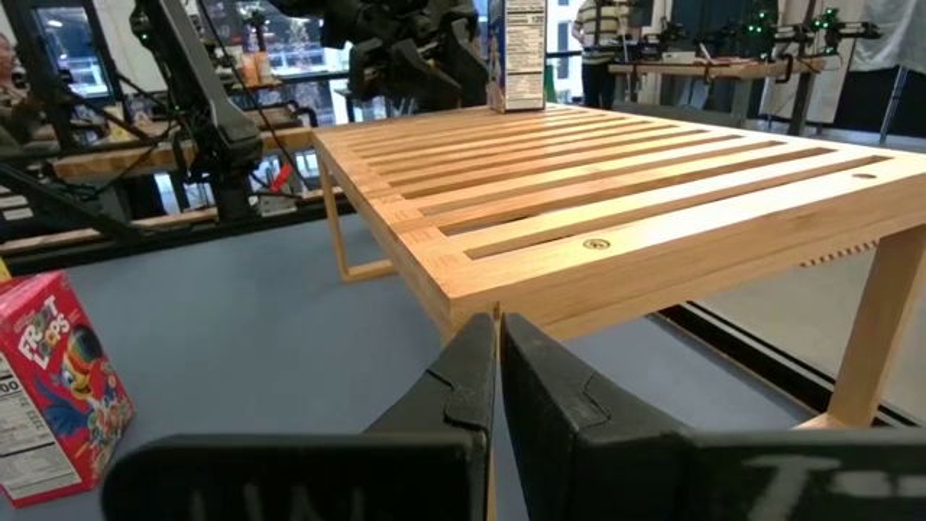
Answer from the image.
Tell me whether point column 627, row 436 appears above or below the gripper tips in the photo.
below
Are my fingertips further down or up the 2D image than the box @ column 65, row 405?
up
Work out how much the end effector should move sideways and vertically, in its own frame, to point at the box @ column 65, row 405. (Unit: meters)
left 0.251 m, then down 0.128 m
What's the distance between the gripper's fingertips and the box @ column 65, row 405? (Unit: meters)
0.314 m
